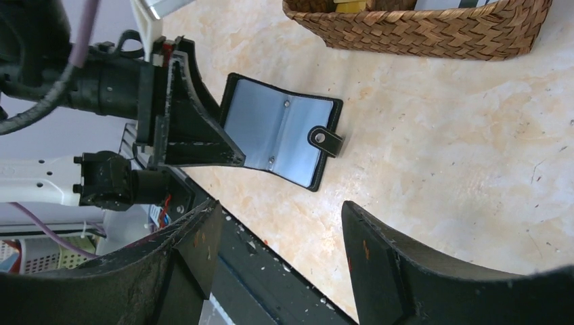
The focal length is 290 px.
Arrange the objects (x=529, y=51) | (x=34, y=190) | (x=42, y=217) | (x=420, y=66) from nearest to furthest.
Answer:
(x=529, y=51)
(x=420, y=66)
(x=34, y=190)
(x=42, y=217)

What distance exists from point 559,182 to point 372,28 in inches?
6.61

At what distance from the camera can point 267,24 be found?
0.411 m

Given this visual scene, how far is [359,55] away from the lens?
0.304 m

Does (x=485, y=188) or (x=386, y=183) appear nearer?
(x=485, y=188)

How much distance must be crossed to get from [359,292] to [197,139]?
21.1cm

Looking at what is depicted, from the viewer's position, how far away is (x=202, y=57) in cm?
52.4

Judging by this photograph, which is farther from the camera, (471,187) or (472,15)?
(471,187)

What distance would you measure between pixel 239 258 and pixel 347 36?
30.4 cm

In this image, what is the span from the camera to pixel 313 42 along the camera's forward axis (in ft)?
1.145

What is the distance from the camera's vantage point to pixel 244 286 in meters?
0.384

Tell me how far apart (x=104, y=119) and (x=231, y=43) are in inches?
17.92

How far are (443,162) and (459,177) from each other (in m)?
0.017

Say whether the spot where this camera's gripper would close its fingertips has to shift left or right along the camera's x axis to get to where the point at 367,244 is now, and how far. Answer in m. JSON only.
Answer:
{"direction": "right", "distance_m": 0.032}

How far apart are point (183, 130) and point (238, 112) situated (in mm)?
111

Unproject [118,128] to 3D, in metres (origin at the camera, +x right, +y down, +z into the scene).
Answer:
(-0.438, -0.092, 0.752)

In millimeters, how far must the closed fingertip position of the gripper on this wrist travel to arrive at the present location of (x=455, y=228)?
162

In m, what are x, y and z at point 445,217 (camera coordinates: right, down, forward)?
(0.128, 0.043, 0.235)

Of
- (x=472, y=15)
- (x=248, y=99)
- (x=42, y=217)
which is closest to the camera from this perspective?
(x=472, y=15)

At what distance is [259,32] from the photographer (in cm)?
42.0

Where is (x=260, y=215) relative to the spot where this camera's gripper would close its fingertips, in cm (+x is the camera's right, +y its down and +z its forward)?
(-3.0, 4.6, 23.4)

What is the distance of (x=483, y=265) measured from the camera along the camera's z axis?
0.705ft

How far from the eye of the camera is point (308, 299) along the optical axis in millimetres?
317

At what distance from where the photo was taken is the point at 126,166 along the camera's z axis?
1.607ft

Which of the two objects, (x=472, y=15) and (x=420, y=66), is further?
(x=420, y=66)

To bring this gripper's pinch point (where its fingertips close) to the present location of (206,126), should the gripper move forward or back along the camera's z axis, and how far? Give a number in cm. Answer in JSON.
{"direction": "forward", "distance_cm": 12.1}

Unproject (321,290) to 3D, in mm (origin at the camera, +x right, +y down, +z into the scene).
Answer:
(37, 133, 308)
